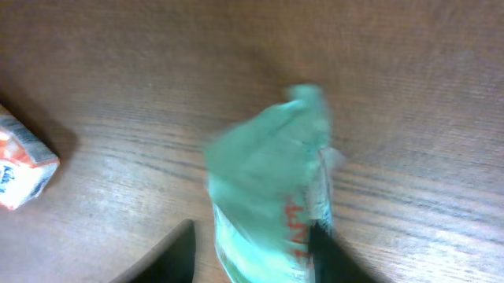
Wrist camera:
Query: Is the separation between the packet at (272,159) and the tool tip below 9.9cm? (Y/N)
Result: Y.
